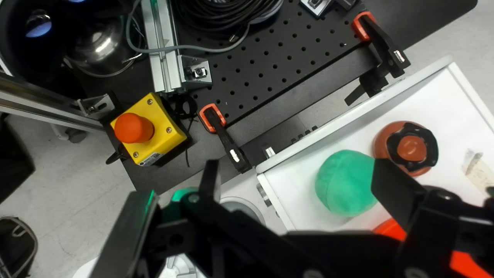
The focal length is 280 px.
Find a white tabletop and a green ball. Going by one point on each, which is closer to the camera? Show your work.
White tabletop: pixel (452, 104), depth ≈ 31.5 cm
Green ball: pixel (343, 183), depth ≈ 25.8 cm
Compare the depths: 25.8 < 31.5
Answer: green ball
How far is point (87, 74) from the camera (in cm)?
46.1
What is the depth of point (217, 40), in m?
0.439
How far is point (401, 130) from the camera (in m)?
0.292
